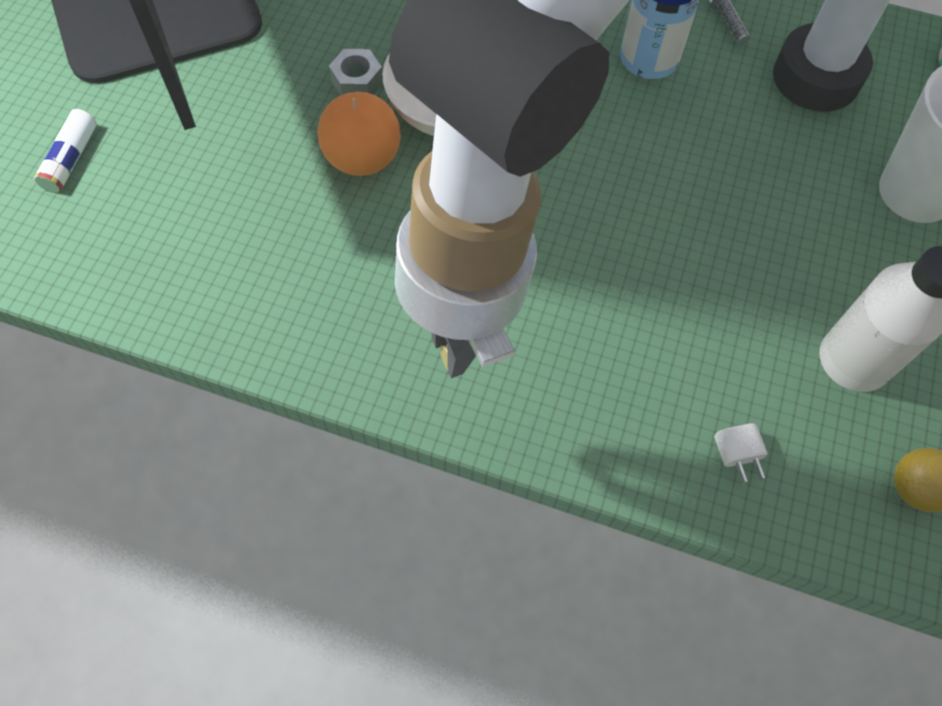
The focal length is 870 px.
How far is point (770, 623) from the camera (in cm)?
136.4
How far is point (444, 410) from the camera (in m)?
0.626
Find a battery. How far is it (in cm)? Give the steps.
Position in the image: (65, 151)
Edges: (44, 188), (86, 113)
Span in pixels = √((86 − 44)² + (188 − 113)²) = 86 px
True span ≈ 7.3 cm
Depth = focal length × true span / span in pixels = 870 × 7.3 / 86 = 73.8 cm
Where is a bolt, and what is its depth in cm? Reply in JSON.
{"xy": [732, 20], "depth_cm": 77.6}
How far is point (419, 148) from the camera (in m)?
0.726
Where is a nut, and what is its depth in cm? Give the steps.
Position in the image: (355, 64)
Edges: (331, 72), (382, 71)
Span in pixels = √((382 − 331)² + (72 − 71)²) = 51 px
True span ≈ 4.3 cm
Depth = focal length × true span / span in pixels = 870 × 4.3 / 51 = 73.4 cm
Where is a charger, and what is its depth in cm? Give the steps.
Position in the image: (742, 448)
Edges: (723, 461), (765, 447)
Span in pixels = √((765 − 723)² + (461 − 447)²) = 44 px
True span ≈ 3.0 cm
Depth = focal length × true span / span in pixels = 870 × 3.0 / 44 = 59.3 cm
